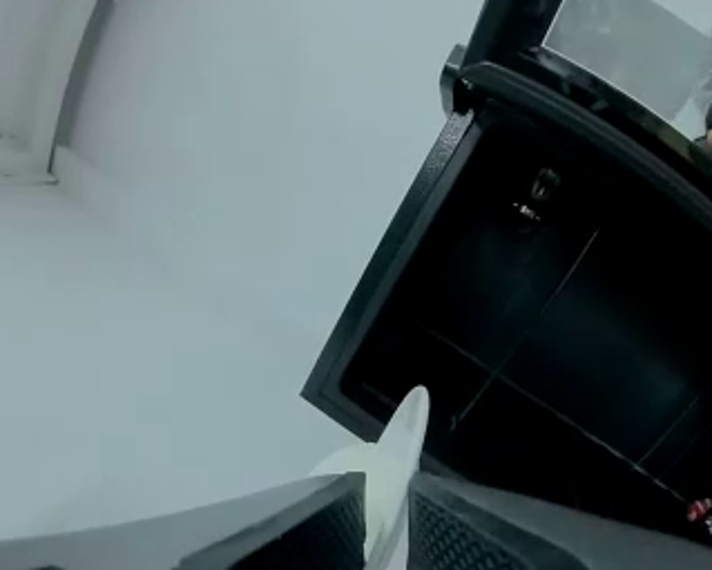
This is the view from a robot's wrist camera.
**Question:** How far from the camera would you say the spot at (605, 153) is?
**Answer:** Close to 18 cm.

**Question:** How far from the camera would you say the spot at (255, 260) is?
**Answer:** Close to 94 cm.

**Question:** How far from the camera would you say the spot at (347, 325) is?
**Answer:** Close to 33 cm.

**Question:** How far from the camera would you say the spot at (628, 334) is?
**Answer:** Close to 48 cm.

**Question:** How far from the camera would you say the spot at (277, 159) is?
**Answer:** Close to 87 cm.

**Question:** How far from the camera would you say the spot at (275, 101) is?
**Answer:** Close to 85 cm.

